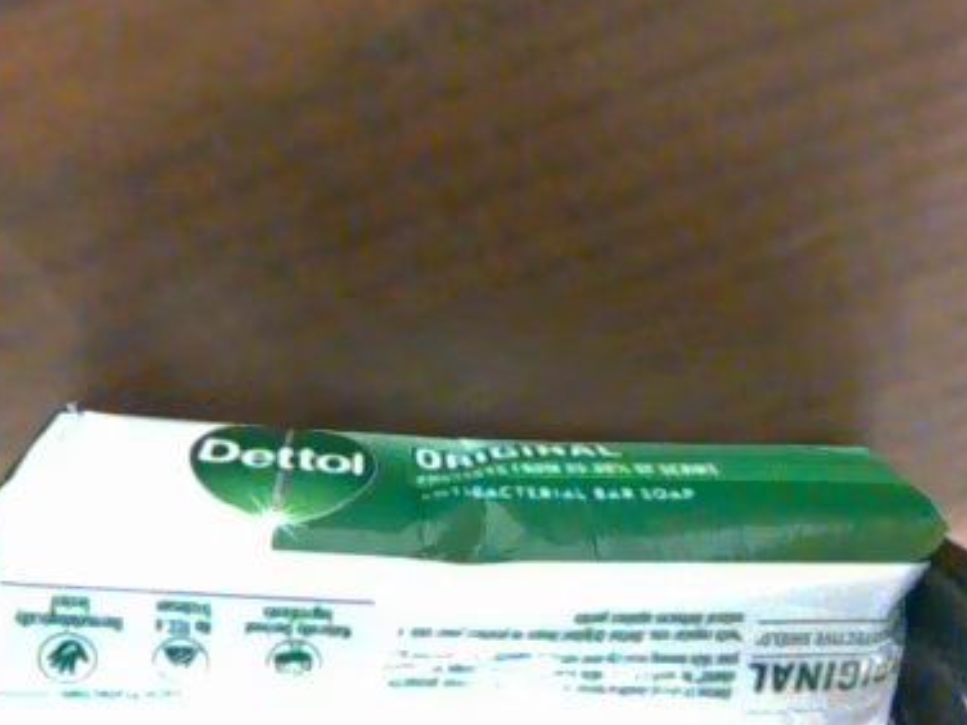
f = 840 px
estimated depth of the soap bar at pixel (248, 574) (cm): 7
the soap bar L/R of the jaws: left
